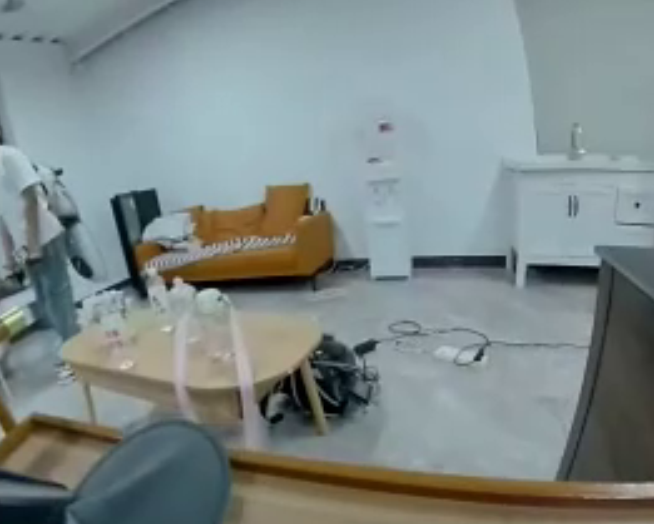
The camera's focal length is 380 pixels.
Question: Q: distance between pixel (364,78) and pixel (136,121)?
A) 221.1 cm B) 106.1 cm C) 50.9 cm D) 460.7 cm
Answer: A) 221.1 cm

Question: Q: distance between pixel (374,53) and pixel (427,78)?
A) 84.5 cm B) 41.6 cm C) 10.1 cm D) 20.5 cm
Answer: B) 41.6 cm

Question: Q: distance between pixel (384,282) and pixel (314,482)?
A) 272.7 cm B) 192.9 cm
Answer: A) 272.7 cm

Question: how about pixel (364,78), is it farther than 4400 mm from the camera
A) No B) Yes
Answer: A) No

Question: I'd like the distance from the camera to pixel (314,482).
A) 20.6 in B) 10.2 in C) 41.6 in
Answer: B) 10.2 in

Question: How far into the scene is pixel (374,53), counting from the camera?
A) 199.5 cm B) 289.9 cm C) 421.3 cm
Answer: B) 289.9 cm

